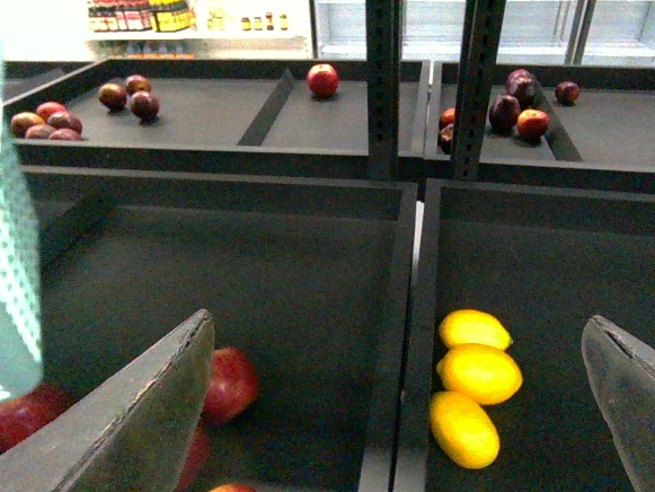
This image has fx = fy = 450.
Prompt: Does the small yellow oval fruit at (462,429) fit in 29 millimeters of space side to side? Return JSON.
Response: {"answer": false}

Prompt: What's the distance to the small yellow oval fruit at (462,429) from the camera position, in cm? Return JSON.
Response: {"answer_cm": 44.6}

